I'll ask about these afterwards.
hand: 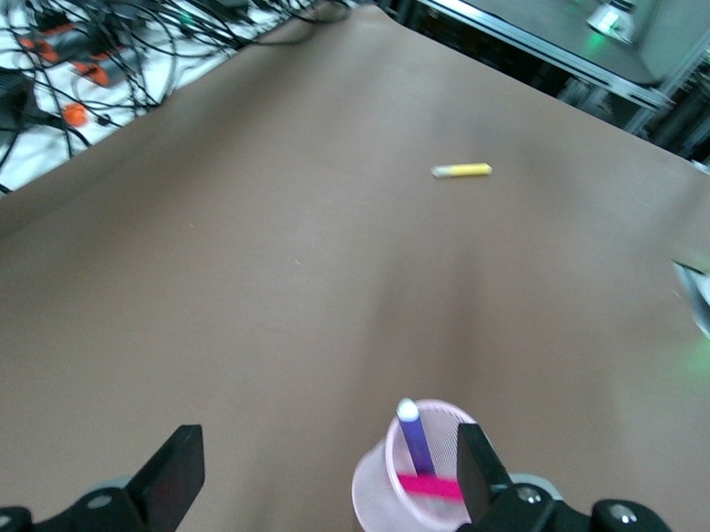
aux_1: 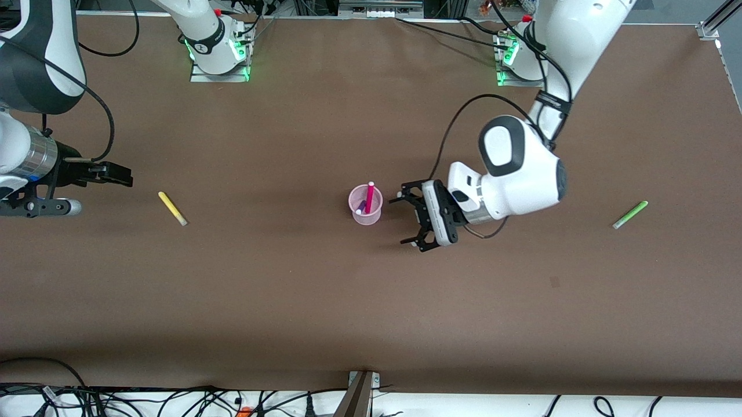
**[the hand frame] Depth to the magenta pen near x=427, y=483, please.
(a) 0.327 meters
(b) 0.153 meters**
a

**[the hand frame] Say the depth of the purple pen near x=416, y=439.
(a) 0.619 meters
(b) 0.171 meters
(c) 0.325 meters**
c

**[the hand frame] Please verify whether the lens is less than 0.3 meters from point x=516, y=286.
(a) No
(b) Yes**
a

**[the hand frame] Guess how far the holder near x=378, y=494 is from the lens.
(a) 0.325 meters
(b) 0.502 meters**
a

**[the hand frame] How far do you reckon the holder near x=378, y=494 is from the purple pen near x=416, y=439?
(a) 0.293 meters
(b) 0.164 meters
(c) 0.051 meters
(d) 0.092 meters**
c

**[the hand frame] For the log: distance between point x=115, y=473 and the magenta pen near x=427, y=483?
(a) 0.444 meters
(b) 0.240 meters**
b

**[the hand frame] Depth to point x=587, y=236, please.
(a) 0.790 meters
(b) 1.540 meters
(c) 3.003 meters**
a

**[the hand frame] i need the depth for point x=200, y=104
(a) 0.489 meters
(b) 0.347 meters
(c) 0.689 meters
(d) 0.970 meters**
c

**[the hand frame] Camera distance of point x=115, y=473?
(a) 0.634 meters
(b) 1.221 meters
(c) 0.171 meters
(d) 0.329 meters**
d

